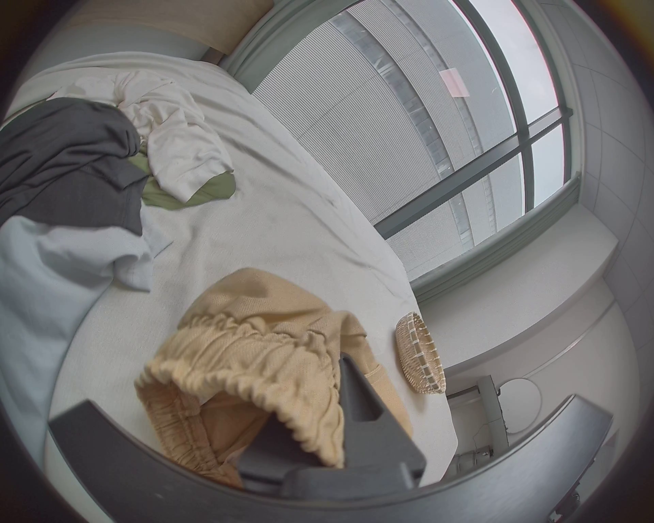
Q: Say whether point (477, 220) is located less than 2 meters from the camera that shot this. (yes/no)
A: Yes.
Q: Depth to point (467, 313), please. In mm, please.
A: Approximately 1453 millimeters.
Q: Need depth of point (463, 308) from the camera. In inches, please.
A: Approximately 59.3 inches.
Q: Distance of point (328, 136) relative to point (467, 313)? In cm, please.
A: Approximately 199.8 centimeters.
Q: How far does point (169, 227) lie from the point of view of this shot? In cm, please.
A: Approximately 15.8 centimeters.
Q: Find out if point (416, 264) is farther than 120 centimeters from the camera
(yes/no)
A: Yes.
